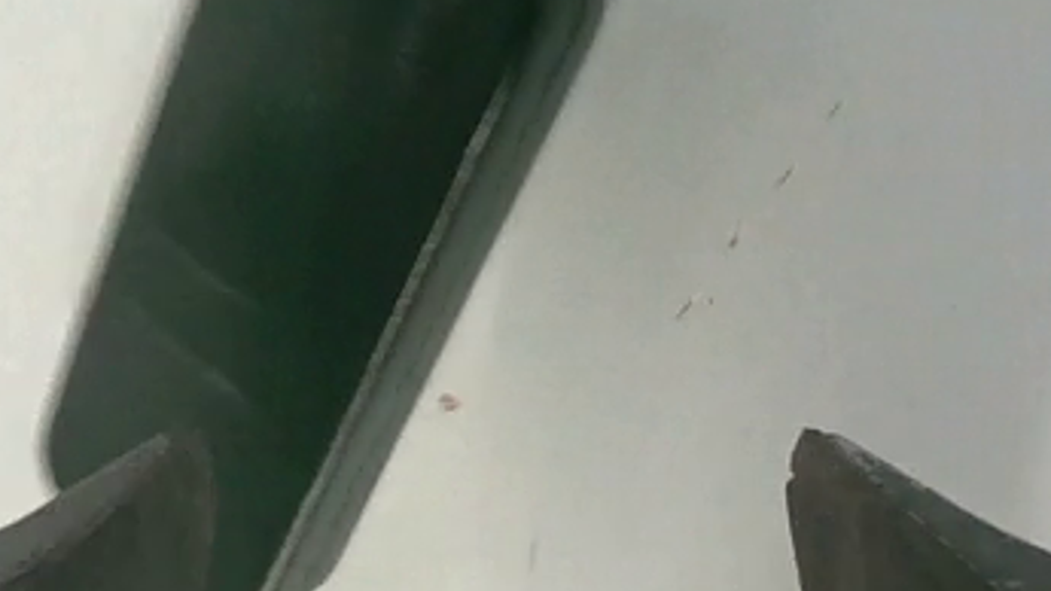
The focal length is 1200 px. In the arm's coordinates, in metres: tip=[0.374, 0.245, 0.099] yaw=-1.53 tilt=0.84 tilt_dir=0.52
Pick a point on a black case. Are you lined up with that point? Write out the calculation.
Black case: at (394, 19)
Where the gripper would land if lowered straight down: (708, 346)
Error right in the image ≈ -0.048 m
Error up in the image ≈ 0.059 m
Image right, in the arm's axes = (cos(yaw), sin(yaw)) = (cos(-1.53), sin(-1.53)) = (0.041, -0.999)
Image up, in the arm's axes = (-sin(yaw), cos(yaw)) = (0.999, 0.041)
Move = error right · image right + error up · image up = -0.048 · (0.041, -0.999) + 0.059 · (0.999, 0.041) = (0.057, 0.050) m
Goal = tip + move = (0.374, 0.245) + (0.057, 0.050) = (0.431, 0.295) m
Distance to move = √(0.057² + 0.050²) = 0.076 m
Lined up (within 0.02 m)? 0.076 ≥ 0.02, so no
